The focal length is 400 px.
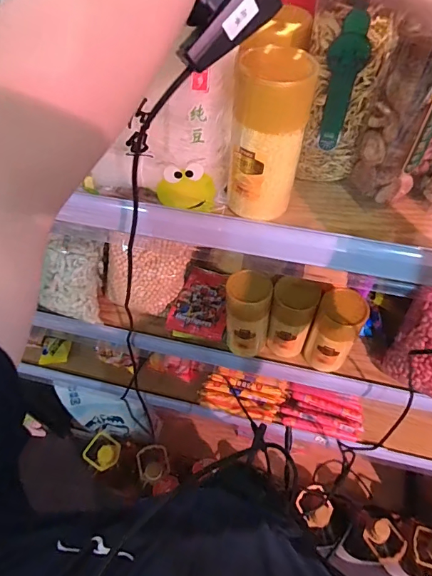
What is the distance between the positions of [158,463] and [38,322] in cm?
65.8

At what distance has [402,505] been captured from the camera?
54.96 inches

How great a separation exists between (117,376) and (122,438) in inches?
20.25

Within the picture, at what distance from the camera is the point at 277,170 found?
13.98 inches

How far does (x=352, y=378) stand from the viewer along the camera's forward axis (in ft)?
2.070

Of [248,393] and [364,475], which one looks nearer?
[248,393]

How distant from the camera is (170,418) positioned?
157.3cm

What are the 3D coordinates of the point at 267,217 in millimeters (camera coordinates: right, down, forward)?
(51, -70, 395)

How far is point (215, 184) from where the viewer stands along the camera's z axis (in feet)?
1.312

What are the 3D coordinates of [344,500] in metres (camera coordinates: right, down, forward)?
(0.404, 0.666, 1.257)

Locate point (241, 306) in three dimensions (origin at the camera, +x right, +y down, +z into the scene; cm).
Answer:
(3.4, 2.6, 54.2)

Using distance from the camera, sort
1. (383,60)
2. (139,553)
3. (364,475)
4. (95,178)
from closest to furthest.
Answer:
(139,553), (383,60), (95,178), (364,475)

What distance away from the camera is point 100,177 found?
39.0 centimetres

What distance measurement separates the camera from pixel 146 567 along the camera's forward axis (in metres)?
0.265

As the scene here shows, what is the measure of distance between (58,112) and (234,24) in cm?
13.0

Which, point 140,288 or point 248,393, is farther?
point 248,393

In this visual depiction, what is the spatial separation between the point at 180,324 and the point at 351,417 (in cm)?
48.6

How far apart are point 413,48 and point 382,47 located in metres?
0.035

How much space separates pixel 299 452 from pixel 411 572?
0.451 m

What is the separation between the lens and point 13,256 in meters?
0.220

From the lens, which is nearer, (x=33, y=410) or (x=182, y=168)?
(x=182, y=168)

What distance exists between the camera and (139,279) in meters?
0.640

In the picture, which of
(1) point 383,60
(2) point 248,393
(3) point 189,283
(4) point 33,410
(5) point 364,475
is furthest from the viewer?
(4) point 33,410
